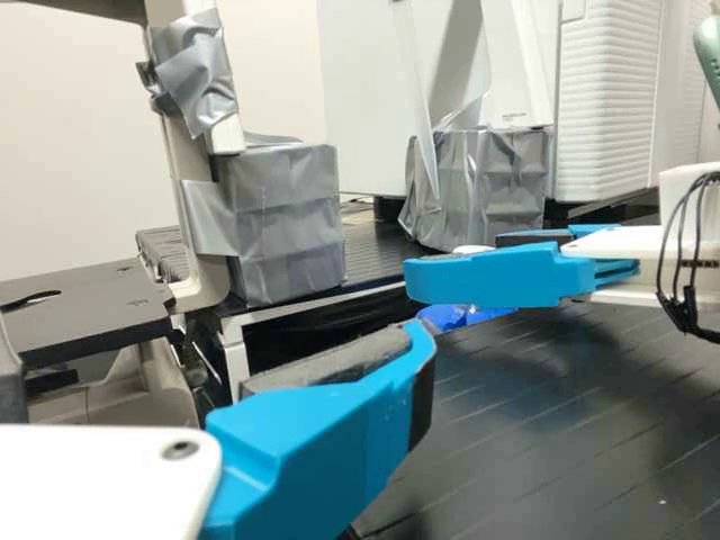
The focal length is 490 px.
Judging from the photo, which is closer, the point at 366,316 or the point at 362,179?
the point at 366,316

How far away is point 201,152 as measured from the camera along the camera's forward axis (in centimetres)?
34.3

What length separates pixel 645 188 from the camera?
53.9 cm

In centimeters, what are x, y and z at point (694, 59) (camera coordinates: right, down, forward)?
(39.4, -25.0, 58.3)

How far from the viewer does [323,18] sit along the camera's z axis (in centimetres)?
67.2

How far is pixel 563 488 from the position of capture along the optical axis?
0.555 feet

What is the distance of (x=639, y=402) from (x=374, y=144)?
501 mm

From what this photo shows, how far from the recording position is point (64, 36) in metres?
0.919

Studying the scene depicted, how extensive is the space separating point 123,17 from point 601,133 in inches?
16.05

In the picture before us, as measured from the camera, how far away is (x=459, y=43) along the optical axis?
0.531 meters

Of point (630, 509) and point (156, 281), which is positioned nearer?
point (630, 509)

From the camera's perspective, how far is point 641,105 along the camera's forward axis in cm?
49.6

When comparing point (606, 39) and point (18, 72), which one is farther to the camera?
point (18, 72)

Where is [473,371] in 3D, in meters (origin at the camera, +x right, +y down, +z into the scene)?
(0.058, 0.052, 0.252)

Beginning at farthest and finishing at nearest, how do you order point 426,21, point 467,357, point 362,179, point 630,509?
point 362,179
point 426,21
point 467,357
point 630,509

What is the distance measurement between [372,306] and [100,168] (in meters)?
0.796

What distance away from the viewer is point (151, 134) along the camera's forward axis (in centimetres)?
101.5

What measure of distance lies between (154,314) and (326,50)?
516 mm

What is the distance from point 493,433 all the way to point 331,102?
597mm

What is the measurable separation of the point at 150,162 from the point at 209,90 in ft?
2.614

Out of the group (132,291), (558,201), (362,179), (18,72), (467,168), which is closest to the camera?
(132,291)

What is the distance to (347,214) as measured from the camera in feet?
2.700

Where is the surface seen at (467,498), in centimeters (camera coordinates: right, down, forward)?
(3.6, 7.8, 16.8)
